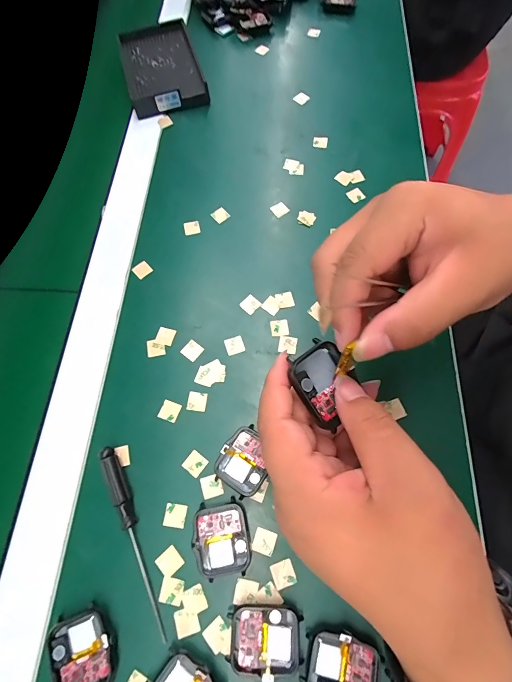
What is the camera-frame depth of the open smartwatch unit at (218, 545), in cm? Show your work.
Edge pixels: (232, 497), (232, 574)
Physical size across the view ≈ 5.5 cm
Apparent size = 574 − 497 = 77 px
Focal length ≈ 340 px
Distance from the camera = focal length × physical size ÷ apparent size = 340 × 5.5 ÷ 77 = 24.3 cm
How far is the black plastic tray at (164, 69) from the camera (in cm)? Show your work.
Edge pixels: (151, 26), (172, 112)
Physical size across the view ≈ 11.1 cm
Apparent size = √((172 − 151)² + (112 − 26)²) = 89 px
Distance from the camera = focal length × physical size ÷ apparent size = 340 × 11.1 ÷ 89 = 42.4 cm
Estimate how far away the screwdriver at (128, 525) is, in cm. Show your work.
Edge pixels: (100, 451), (166, 641)
Physical size across the view ≈ 14.3 cm
Apparent size = √((166 − 100)² + (641 − 451)²) = 201 px
Distance from the camera = focal length × physical size ÷ apparent size = 340 × 14.3 ÷ 201 = 24.2 cm
